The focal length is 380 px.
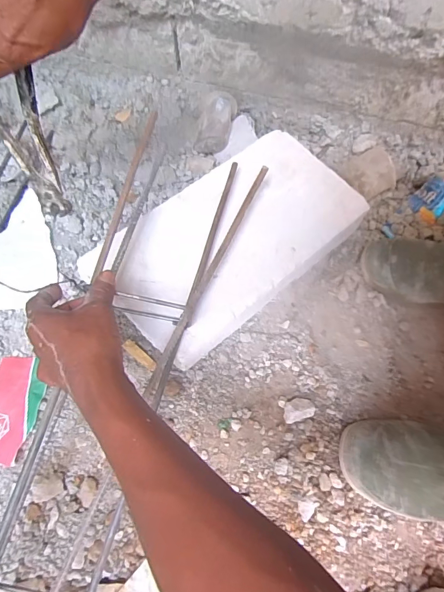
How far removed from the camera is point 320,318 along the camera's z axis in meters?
0.558

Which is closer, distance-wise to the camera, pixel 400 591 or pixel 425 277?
pixel 400 591

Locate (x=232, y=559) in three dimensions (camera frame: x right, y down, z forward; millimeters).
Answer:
(5, 127, 186)

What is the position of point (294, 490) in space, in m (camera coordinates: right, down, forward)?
(0.092, 0.242, 0.478)

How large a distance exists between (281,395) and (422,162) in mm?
487

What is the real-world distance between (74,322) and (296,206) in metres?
0.352

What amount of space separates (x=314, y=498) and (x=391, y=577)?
0.387 feet

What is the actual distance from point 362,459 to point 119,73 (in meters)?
0.746

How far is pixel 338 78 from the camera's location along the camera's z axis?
58.8cm

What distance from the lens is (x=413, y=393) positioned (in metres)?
0.514

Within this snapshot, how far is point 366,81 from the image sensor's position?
57.9cm

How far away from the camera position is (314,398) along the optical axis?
0.508 m

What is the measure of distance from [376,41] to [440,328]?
40.9 cm

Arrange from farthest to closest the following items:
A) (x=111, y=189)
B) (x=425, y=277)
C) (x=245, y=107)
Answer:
(x=245, y=107) > (x=111, y=189) > (x=425, y=277)

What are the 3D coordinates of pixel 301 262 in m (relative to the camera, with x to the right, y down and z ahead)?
(0.109, -0.046, 0.516)

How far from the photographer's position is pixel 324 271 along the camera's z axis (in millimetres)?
586

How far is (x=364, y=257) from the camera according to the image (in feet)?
1.797

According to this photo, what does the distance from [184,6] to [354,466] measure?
666mm

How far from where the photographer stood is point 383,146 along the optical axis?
2.214 feet

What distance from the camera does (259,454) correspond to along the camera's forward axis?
0.500 meters

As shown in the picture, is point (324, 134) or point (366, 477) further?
point (324, 134)

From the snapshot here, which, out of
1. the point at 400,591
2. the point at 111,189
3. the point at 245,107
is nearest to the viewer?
the point at 400,591

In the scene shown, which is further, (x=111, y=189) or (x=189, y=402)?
(x=111, y=189)
